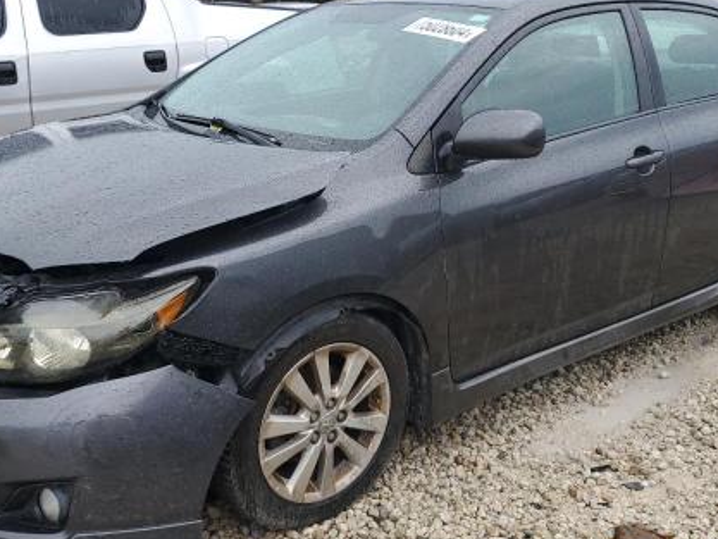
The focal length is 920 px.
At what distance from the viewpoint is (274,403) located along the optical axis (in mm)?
2674

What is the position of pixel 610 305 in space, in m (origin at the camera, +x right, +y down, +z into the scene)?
(0.99, 0.14, 3.60)

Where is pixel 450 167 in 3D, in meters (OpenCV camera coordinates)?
(0.30, -0.33, 2.98)

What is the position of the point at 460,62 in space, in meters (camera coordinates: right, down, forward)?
(0.35, -0.71, 3.14)

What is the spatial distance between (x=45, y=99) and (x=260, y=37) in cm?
231

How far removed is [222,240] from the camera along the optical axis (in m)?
2.56

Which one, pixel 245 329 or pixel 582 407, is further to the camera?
pixel 582 407

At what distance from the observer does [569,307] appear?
3418 mm

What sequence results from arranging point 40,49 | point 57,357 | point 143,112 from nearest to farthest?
point 57,357, point 143,112, point 40,49

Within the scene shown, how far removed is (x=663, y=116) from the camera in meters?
3.71

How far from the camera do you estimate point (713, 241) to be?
13.0 ft

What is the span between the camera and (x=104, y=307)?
2388mm

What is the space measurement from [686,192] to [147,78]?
3.80 m

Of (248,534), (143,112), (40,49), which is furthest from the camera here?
(40,49)

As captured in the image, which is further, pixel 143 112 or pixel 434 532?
pixel 143 112

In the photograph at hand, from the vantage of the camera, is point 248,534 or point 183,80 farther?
point 183,80

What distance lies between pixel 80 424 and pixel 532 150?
1.57 metres

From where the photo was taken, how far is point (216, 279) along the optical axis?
2468 millimetres

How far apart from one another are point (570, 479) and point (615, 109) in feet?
4.71

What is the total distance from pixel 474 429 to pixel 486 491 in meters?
0.42

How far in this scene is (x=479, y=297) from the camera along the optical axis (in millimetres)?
3084

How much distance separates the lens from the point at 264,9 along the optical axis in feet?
22.7

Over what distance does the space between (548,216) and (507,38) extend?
25.5 inches
